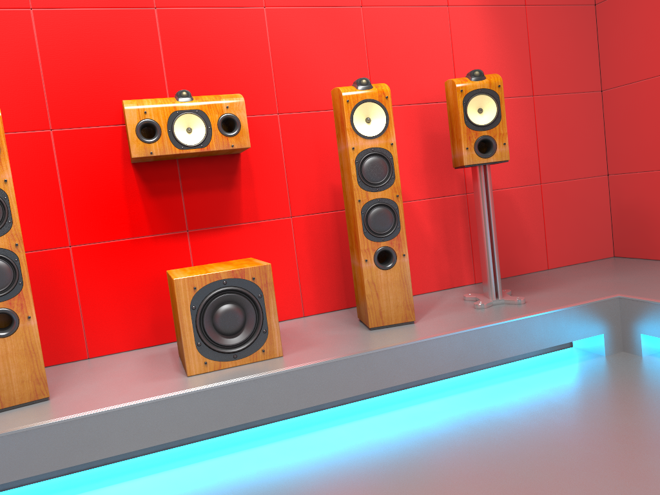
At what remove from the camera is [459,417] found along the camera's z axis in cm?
203

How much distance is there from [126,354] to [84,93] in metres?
1.14

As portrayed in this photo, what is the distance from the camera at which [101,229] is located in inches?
98.6

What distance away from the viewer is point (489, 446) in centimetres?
179

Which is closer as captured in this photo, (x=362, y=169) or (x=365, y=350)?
(x=365, y=350)

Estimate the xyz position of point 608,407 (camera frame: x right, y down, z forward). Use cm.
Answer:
(96, 55, 197)

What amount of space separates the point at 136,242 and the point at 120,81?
27.9 inches

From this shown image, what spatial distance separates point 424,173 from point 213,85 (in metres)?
1.16

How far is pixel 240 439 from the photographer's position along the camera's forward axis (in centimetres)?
207

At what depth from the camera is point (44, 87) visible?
241 cm

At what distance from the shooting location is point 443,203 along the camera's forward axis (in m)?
3.08

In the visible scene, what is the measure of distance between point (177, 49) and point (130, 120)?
0.48 m

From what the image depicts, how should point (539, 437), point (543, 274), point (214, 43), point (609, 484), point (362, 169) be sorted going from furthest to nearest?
point (543, 274)
point (214, 43)
point (362, 169)
point (539, 437)
point (609, 484)

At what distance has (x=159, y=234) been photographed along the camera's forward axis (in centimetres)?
259

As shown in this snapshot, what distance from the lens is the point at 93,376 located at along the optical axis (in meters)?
2.22

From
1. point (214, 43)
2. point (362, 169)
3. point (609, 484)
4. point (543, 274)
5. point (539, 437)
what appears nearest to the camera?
point (609, 484)

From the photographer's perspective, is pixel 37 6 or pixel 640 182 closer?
pixel 37 6

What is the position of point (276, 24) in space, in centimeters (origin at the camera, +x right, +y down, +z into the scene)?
(-25, -106, 272)

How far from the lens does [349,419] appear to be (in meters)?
2.13

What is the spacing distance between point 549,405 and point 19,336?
1.85 meters

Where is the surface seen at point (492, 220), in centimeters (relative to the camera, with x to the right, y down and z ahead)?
(73, -12, 258)

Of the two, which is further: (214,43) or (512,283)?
(512,283)

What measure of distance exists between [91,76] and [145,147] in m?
0.45
